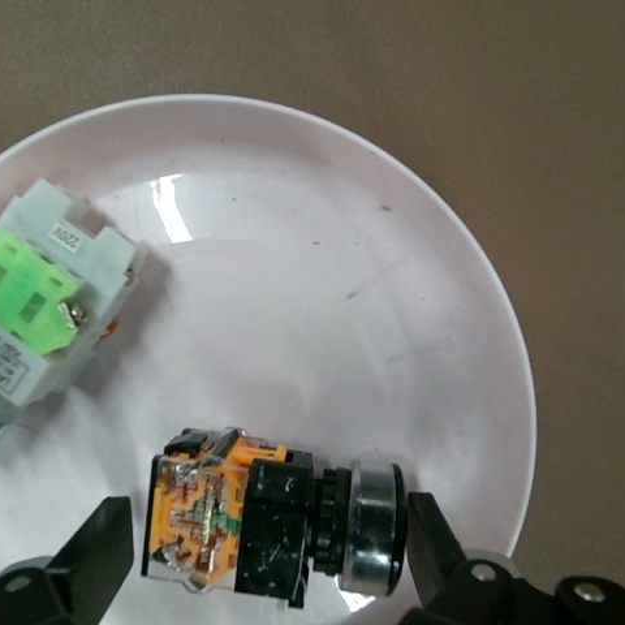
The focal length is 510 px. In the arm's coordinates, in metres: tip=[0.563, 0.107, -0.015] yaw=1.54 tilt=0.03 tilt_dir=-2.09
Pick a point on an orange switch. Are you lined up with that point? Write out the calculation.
Orange switch: at (275, 517)
Spot straight below the gripper: (271, 508)
Offset right in the image ≈ 0.005 m
Offset up in the image ≈ 0.014 m
Image right, in the arm's axes = (cos(yaw), sin(yaw)) = (cos(1.54), sin(1.54)) = (0.031, 1.000)
Image up, in the arm's axes = (-sin(yaw), cos(yaw)) = (-1.000, 0.031)
Move = offset right × image right + offset up × image up = 0.005 × (0.031, 1.000) + 0.014 × (-1.000, 0.031) = (-0.014, 0.005) m
Target = tip + move = (0.563, 0.107) + (-0.014, 0.005) = (0.549, 0.112) m
Distance to move = √((-0.014)² + 0.005²) = 0.015 m
Lined up (within 0.02 m)? 0.015 < 0.02, so yes
